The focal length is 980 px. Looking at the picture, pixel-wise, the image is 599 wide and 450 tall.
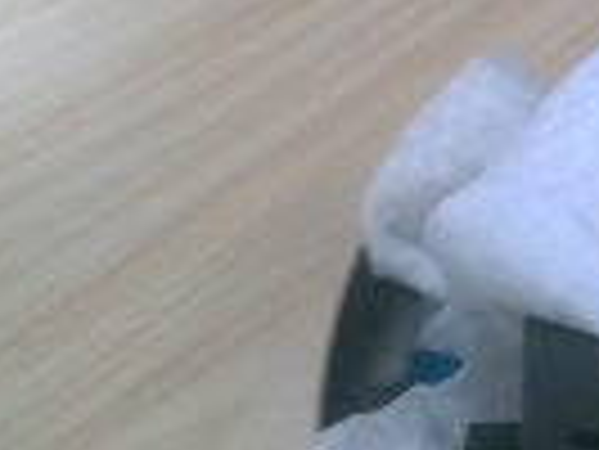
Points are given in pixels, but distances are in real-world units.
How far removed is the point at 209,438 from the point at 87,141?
0.059m

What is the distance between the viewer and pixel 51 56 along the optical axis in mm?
190

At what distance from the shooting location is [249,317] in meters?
0.156

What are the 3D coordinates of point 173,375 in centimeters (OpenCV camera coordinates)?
(-1.7, 2.2, 15.1)

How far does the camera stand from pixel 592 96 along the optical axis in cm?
8.7

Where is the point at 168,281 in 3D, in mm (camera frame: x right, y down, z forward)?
(-19, 9, 160)

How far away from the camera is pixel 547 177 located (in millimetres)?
82

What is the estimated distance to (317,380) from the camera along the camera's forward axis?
0.149 m

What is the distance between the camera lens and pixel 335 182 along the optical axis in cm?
17.1

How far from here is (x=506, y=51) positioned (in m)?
0.190

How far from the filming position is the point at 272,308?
0.514ft

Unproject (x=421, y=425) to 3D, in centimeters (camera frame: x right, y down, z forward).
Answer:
(1.2, 2.0, 9.5)

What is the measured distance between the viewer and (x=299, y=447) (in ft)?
0.467
